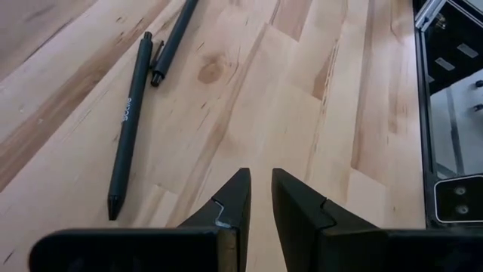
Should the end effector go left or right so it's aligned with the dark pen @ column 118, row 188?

left

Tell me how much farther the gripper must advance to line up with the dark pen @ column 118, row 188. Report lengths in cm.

Roughly 3.2 centimetres ahead of the tips.

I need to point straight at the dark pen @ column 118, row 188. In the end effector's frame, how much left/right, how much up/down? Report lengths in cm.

Go 8.7 centimetres to the left and 2.4 centimetres down.

